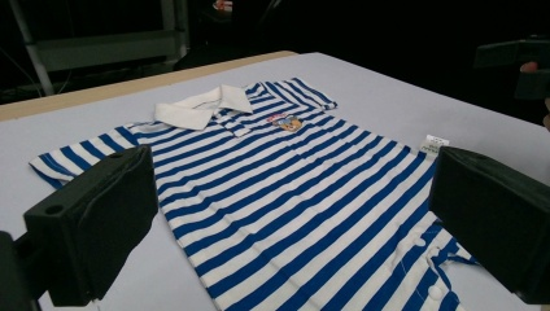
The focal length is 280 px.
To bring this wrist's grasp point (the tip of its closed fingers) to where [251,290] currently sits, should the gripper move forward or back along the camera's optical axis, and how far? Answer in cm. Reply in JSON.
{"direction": "forward", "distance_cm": 7.7}

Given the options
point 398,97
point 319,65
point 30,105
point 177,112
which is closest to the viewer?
point 177,112

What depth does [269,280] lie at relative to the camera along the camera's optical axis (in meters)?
0.20

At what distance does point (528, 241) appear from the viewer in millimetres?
61

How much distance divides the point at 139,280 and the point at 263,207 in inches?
4.36

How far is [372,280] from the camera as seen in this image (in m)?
0.20

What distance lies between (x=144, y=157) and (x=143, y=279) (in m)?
0.15

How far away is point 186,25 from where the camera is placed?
69.37 inches

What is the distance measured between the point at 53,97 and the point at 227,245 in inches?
15.90

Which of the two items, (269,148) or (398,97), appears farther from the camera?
(398,97)

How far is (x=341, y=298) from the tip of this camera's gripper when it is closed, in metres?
0.13

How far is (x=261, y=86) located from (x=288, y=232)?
0.28m

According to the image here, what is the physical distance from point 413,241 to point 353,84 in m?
0.36

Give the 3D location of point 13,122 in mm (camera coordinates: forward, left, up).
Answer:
(329, 307, 38)

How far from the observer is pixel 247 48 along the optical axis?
1063 mm

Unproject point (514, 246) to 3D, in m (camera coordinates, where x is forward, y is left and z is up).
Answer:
(0.064, -0.055, -0.021)

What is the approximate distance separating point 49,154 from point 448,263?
1.262 ft

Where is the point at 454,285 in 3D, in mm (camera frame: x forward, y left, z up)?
(209, -136, -98)

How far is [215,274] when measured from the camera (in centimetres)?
19.7

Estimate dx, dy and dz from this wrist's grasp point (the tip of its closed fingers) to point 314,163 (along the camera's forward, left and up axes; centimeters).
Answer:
(20.1, -3.5, -0.4)

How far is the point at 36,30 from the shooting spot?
4.325 feet

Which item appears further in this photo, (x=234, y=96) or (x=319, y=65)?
(x=319, y=65)

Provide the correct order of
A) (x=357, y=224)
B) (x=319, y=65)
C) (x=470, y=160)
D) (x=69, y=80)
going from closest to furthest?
(x=470, y=160) < (x=357, y=224) < (x=319, y=65) < (x=69, y=80)

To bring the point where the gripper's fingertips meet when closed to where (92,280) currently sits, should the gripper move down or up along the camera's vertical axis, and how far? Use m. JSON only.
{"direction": "down", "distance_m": 0.019}

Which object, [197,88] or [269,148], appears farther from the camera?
[197,88]

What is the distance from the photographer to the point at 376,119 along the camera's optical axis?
0.42 meters

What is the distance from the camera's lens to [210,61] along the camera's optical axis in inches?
47.12
